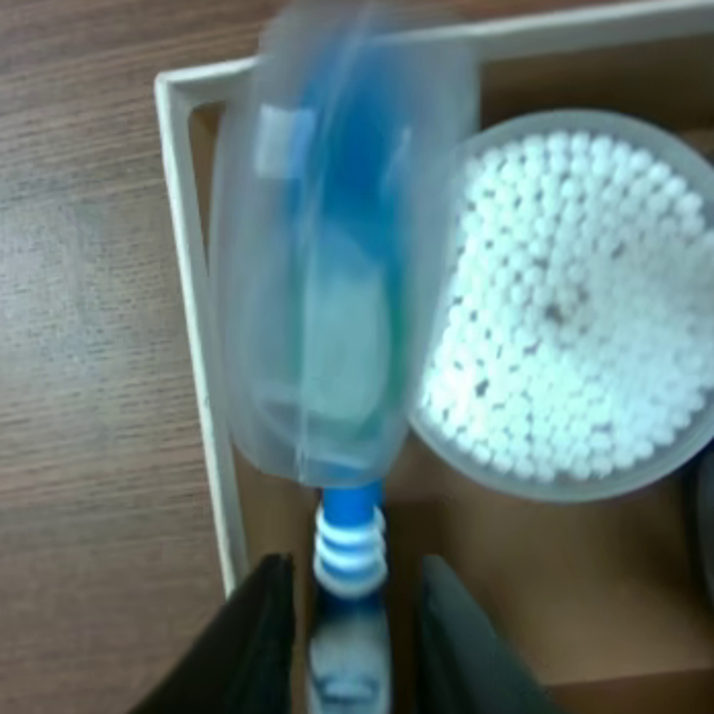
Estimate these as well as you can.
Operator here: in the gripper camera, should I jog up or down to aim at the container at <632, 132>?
up
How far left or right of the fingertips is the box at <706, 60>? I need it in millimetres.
77 millimeters to the right
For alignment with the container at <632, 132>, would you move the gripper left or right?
right
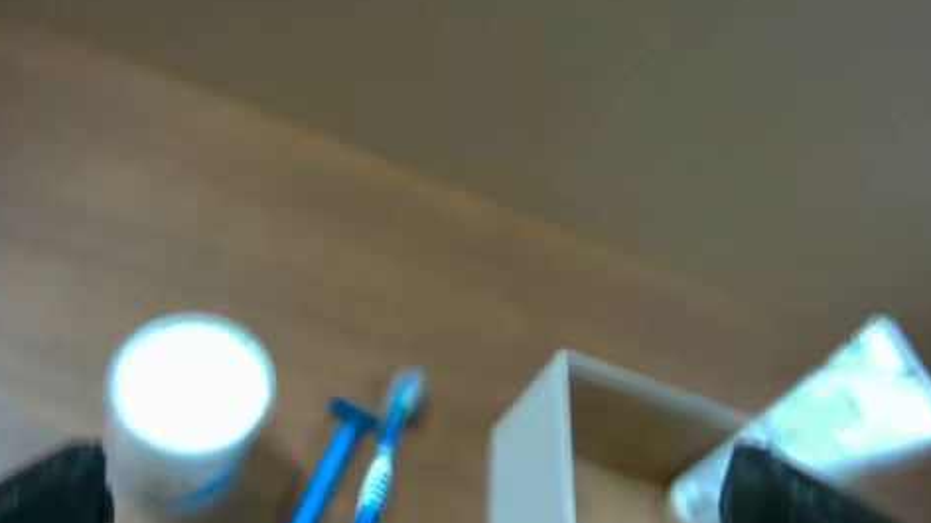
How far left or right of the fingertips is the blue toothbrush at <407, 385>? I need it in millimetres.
9 millimeters to the left
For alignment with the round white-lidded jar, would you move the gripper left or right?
left
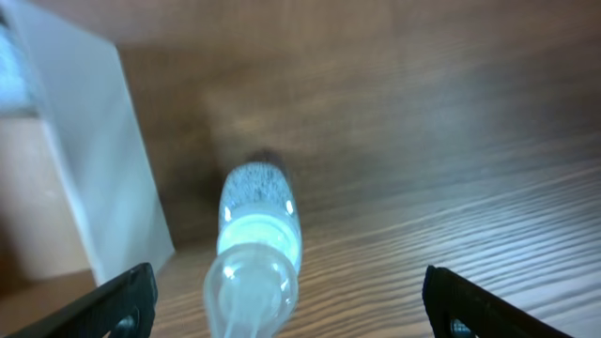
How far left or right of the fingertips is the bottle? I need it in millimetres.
20 millimeters to the left
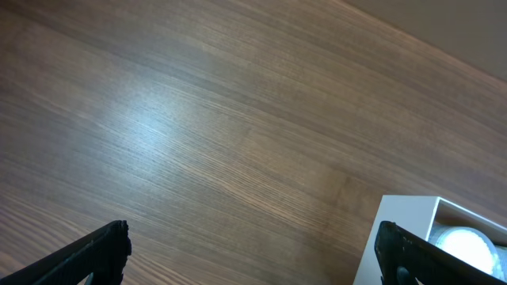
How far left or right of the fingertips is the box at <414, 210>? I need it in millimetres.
198 millimeters to the right
